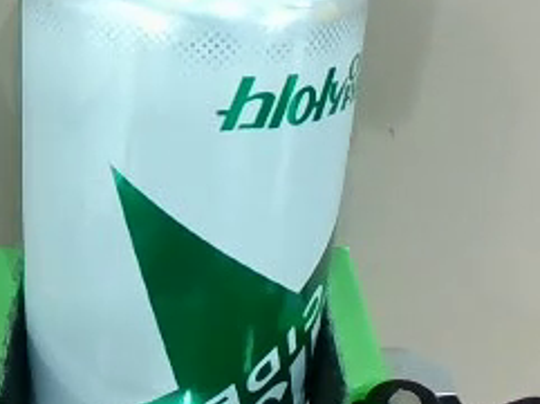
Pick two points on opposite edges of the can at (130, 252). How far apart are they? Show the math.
Physical size ≈ 4.5 cm
Opposite edges: (25, 252), (326, 252)
Size in the image = 326 - 25 = 301 px
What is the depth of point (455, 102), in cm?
16.3
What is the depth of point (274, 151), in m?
0.11
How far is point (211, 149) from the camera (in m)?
0.10
